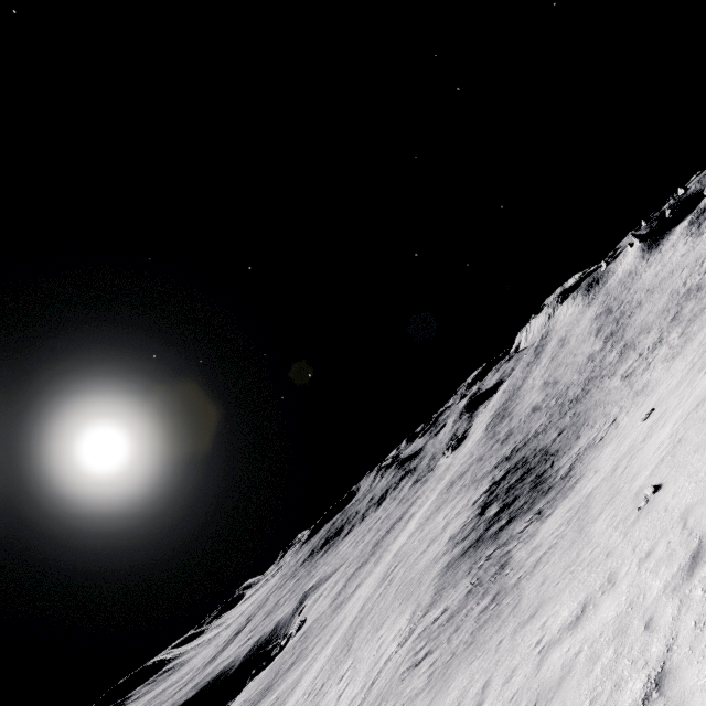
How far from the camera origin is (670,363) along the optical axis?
24.8m

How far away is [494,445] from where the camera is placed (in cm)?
6009

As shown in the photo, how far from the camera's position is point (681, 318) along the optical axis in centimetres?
3528

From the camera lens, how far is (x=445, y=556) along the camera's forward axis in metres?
25.5

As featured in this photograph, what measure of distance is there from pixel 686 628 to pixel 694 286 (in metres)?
50.1

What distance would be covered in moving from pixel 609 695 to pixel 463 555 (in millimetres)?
19782

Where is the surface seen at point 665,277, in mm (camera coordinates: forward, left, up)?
(52062, -46124, 11145)

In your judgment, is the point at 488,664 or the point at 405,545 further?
the point at 405,545

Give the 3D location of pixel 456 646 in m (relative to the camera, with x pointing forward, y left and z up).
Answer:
(12.77, -3.73, -10.64)

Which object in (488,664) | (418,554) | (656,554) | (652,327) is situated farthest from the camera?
(652,327)

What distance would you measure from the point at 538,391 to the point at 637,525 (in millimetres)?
70019

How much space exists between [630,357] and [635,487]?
35.5 m

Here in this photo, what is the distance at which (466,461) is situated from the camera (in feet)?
235

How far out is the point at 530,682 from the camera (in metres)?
7.25

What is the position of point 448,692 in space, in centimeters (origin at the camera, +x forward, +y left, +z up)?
(1025, -277, -985)

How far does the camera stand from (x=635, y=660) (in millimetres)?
5285

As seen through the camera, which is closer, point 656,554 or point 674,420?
point 656,554

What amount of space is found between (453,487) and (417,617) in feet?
124

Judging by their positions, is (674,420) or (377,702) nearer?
(674,420)

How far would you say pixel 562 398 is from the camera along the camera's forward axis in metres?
49.4

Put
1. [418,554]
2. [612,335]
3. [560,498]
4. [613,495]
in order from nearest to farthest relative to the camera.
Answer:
[613,495] < [560,498] < [418,554] < [612,335]

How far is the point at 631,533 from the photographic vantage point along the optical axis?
29.5 ft

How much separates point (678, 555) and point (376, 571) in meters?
61.7
